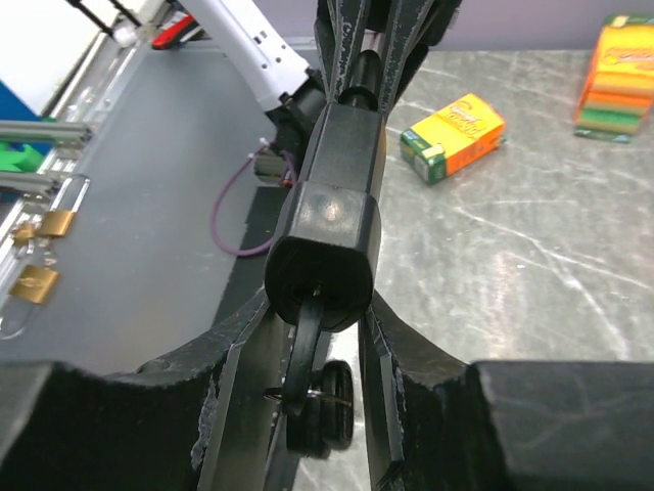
<question>Order the key located at (319, 408) and the point at (378, 20) by distance to the camera: which is closest? Reply in plain English.</question>
<answer>The key located at (319, 408) is the nearer one.</answer>
<question>Order the point at (499, 35) and the point at (590, 97) by distance to the camera: which is closest? Reply in plain English.</question>
<answer>The point at (590, 97) is the nearer one.</answer>
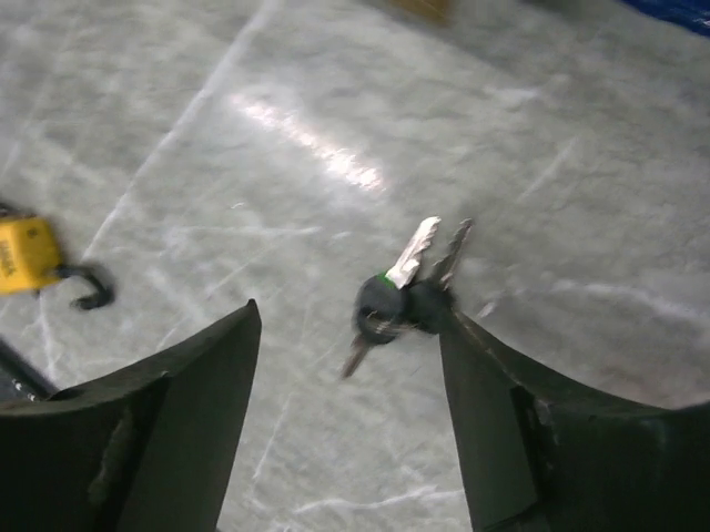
<question>Order the point at (453, 446) and the keys located at (401, 296) by distance to the camera: which is closest? Reply in plain English.</question>
<answer>The keys located at (401, 296) is the nearer one.</answer>
<question>Order the point at (219, 201) and the point at (489, 90) by distance to the camera: which is closest? Reply in plain English.</question>
<answer>The point at (489, 90) is the nearer one.</answer>
